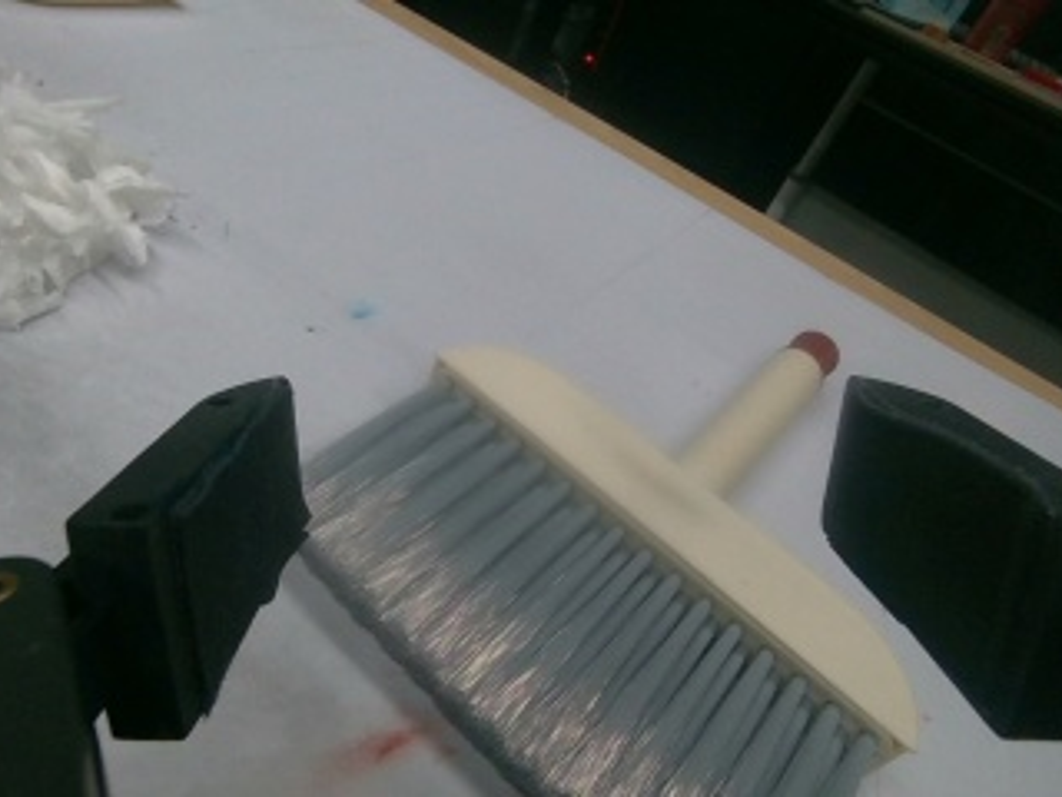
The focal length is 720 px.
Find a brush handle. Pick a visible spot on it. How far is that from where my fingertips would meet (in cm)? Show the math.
Where the fingertips would meet: pixel (563, 453), depth ≈ 11.2 cm
Brush handle: pixel (778, 390), depth ≈ 28.3 cm
Ahead = object depth − fingertip depth = 28.3 − 11.2 = 17.1 cm
Right of the fingertips ≈ 9.8 cm
Down from the fingertips ≈ -1.2 cm
Distance = √(ahead² + right² + down²) = √(17.1² + 9.8² + (-1.2)²) = 19.7 cm
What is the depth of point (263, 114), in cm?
34.3
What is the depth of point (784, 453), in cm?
28.0
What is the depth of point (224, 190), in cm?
28.5
